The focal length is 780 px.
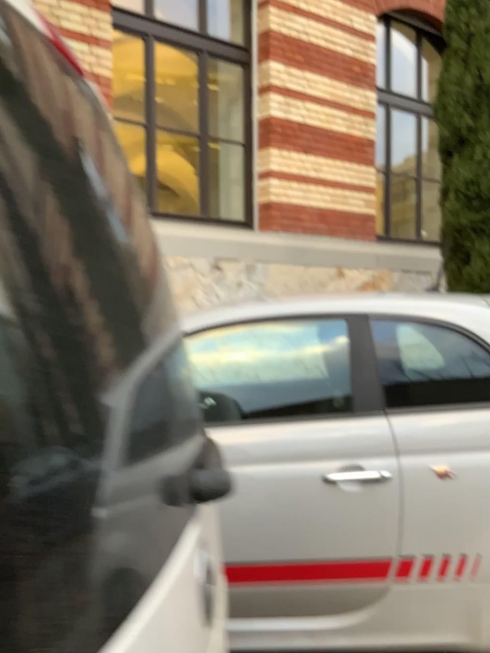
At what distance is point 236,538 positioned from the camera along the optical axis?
8.97 ft

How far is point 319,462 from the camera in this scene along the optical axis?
2739mm

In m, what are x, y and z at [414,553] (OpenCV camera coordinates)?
(0.59, 0.80, 2.72)

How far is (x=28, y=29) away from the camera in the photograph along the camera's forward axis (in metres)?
0.79

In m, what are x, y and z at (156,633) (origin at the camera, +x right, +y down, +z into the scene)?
(-0.09, 0.30, 0.76)

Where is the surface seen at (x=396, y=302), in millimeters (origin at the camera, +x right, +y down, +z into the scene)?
(561, -88, 2910)

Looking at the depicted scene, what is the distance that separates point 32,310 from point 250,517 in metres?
2.25

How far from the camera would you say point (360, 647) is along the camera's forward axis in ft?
9.12

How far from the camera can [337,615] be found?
2747 millimetres

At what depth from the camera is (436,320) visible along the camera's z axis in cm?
293

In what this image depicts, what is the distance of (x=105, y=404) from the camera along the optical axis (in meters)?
0.70

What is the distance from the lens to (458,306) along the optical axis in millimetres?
3033

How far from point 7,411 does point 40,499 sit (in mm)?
67

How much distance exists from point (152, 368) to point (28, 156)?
0.30 meters

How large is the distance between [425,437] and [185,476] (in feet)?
6.43

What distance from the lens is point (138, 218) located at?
3.42 ft

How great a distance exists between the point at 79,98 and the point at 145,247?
21cm
